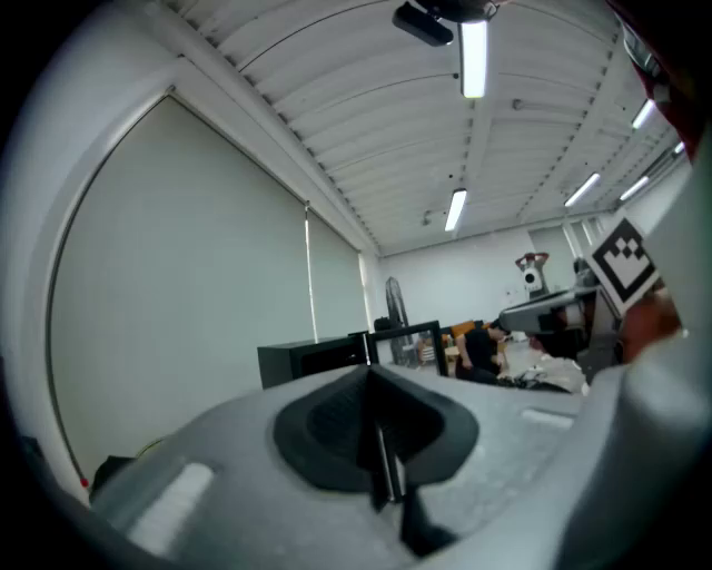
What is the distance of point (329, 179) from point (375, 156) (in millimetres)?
673

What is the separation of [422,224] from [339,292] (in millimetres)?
1937

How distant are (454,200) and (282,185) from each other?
2.389 m

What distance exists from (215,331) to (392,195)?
2827 millimetres

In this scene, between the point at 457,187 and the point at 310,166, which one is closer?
the point at 310,166

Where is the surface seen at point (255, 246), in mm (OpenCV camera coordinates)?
(-814, -266, 1155)

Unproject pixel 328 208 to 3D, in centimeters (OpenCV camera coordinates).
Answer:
(-45.4, -102.6, 224.2)

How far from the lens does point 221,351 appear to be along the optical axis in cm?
74.3

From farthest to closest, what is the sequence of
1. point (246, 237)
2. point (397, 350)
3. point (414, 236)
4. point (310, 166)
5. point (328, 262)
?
point (414, 236) → point (328, 262) → point (310, 166) → point (246, 237) → point (397, 350)

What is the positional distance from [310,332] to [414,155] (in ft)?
8.088

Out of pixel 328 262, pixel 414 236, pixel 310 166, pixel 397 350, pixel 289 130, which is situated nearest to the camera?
pixel 397 350

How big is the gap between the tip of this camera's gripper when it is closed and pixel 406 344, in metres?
0.773

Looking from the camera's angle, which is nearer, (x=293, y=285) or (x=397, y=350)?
(x=397, y=350)

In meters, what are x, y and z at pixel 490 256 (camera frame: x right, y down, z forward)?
(3.242, -0.613, 3.575)

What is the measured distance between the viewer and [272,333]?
1123 millimetres

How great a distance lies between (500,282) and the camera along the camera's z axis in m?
3.393

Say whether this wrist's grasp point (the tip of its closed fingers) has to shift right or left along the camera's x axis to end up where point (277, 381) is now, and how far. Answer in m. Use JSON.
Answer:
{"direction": "left", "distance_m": 0.336}

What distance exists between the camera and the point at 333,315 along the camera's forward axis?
2037 millimetres

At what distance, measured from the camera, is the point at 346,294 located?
255.6cm

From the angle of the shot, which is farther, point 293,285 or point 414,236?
point 414,236

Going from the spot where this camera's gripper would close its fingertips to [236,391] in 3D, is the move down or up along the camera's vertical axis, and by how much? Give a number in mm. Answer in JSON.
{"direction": "down", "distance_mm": 589}

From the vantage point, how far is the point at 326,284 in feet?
6.809

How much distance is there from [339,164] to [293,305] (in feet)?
5.901

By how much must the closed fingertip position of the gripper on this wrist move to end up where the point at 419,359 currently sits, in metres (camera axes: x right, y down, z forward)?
(0.297, 0.350, 0.682)

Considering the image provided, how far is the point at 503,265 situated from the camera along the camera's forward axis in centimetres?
342.4

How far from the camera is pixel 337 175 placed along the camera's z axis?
2.035 meters

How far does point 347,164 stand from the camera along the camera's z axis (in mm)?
1886
